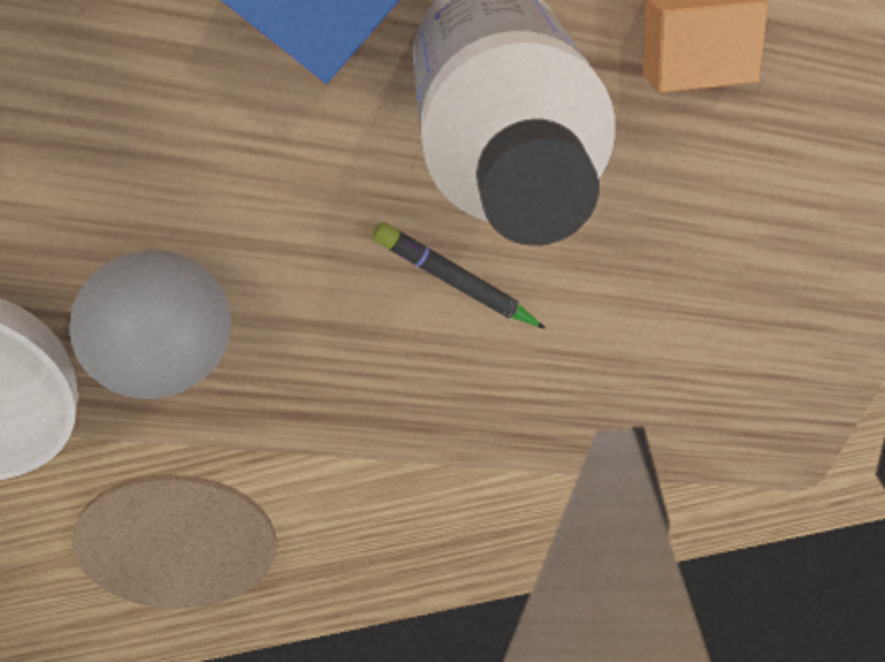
How far ahead of the fingertips, along the approach axis, is the coaster located at [175, 541]?
Answer:
~22.8 cm
gripper has to go left to reach the pen located at [450, 274]? (yes/no)
Answer:
yes
Would the gripper still be short of the ball located at [150, 324] after advancing 10 cm in the direction it points? (yes/no)
Answer:
yes
How far does the arm still need to advance before the fingertips are even with the block located at [703, 39]?
Answer:
~21.1 cm
how far to the bottle located at [511, 112] from gripper tips in each direction
Answer:
2.7 cm left / 0.7 cm up / 12.6 cm forward
